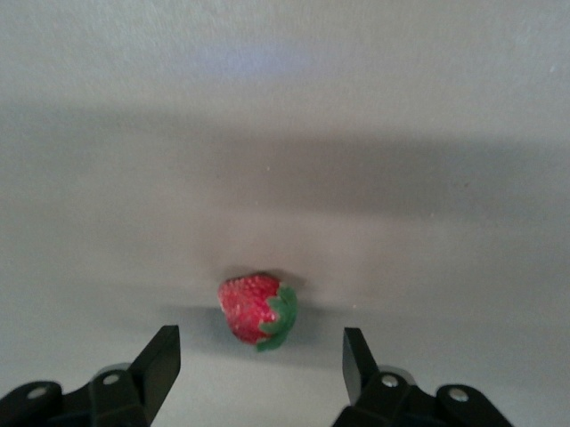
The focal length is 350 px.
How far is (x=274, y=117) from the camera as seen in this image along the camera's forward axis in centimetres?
13.7

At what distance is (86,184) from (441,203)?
15.4 cm

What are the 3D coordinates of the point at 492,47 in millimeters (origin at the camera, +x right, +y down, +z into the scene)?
(74, -61, 124)

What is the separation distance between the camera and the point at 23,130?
0.145m

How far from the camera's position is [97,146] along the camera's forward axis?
5.72 inches

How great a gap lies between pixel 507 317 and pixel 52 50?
22.7cm

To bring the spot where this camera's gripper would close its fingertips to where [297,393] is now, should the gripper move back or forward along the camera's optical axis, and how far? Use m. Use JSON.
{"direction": "forward", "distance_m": 0.021}

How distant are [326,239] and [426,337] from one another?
0.072 m

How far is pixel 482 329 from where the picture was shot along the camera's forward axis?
0.538 ft

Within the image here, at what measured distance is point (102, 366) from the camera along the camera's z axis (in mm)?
187

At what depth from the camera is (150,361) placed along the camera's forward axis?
120 mm

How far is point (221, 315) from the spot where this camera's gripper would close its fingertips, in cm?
2.5

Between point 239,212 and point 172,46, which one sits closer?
point 172,46

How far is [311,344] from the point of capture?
173 mm

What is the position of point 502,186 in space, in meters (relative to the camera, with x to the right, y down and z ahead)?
(0.088, -0.012, 0.140)

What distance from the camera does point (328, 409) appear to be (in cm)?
18.7

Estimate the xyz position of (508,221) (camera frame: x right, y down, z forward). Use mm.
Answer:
(94, 3, 145)

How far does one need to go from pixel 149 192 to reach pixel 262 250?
56mm

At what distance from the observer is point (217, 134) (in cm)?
14.1

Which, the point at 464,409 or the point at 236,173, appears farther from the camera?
the point at 236,173

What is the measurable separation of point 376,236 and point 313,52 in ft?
0.259

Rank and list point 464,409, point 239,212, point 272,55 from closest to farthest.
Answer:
point 464,409
point 272,55
point 239,212

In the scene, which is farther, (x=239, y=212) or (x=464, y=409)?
(x=239, y=212)

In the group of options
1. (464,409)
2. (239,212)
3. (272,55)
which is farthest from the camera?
(239,212)

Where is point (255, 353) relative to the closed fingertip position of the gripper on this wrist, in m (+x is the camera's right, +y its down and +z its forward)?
(-0.006, 0.012, 0.014)

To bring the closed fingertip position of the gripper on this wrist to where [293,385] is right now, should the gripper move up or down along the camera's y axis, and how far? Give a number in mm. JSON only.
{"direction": "down", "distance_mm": 32}
